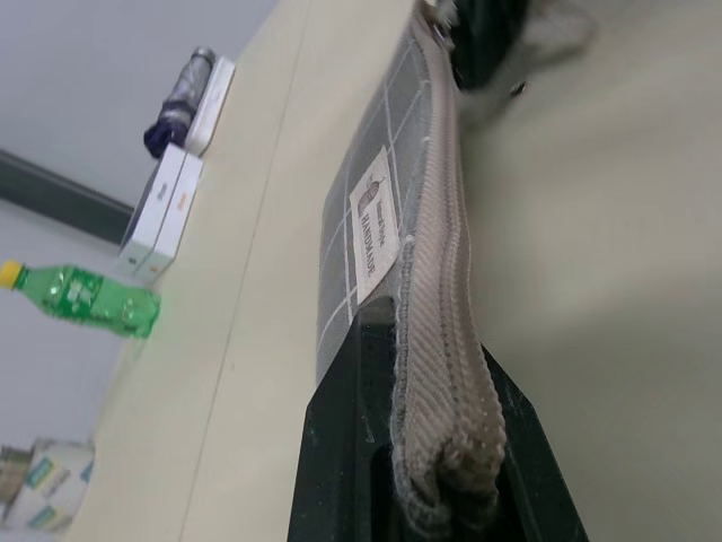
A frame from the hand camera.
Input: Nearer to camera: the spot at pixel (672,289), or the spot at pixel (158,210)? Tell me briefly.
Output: I'd say the spot at pixel (672,289).
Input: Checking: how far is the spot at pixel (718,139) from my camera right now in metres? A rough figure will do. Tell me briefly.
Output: 0.11 meters, roughly.
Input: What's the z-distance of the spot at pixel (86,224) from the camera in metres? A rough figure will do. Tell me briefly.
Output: About 0.85 meters.
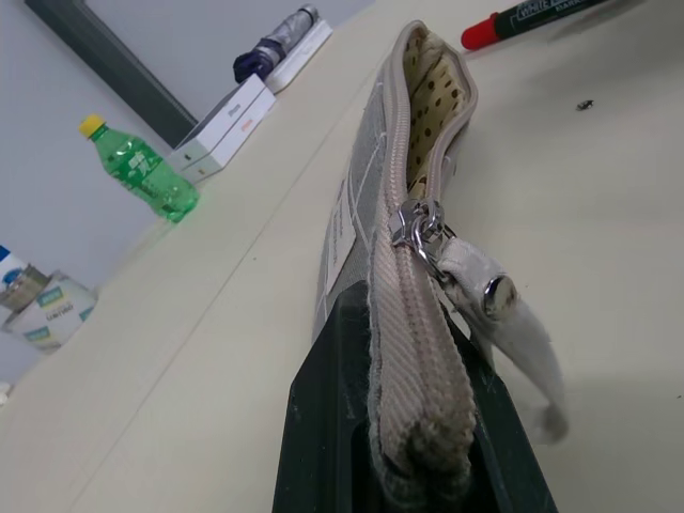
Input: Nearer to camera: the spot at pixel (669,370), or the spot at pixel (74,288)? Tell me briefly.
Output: I'd say the spot at pixel (669,370).
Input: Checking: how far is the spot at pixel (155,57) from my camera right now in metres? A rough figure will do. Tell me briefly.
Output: 0.89 meters, roughly.
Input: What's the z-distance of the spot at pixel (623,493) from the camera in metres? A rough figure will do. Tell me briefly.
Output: About 0.09 meters.
